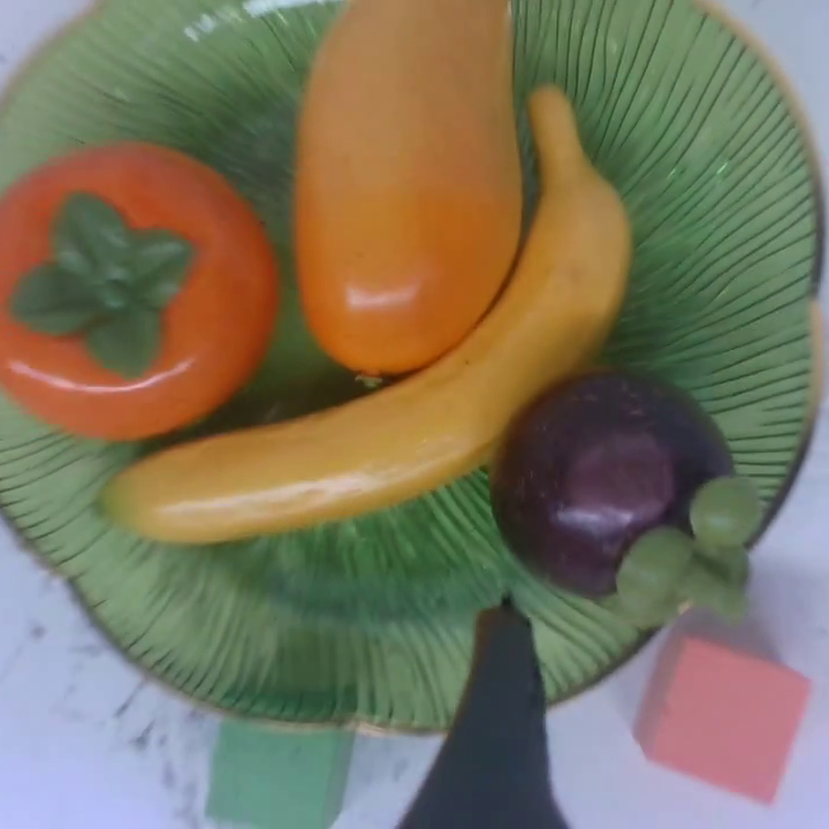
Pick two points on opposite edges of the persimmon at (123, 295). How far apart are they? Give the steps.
True size: about 8.4 cm
Edges: (42, 166), (200, 417)
Size in the image = sqrt((200 - 42)^2 + (417 - 166)^2) = 297 px
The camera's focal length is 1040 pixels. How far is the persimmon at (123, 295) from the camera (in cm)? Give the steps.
Distance from the camera = focal length * true size / size in the image = 1040 * 8.4 / 297 = 29.4 cm
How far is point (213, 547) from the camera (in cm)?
34.2
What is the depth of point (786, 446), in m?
0.284
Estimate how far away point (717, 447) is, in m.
0.253
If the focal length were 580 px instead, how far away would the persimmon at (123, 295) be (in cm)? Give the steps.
Distance from the camera = focal length * true size / size in the image = 580 * 8.4 / 297 = 16.4 cm
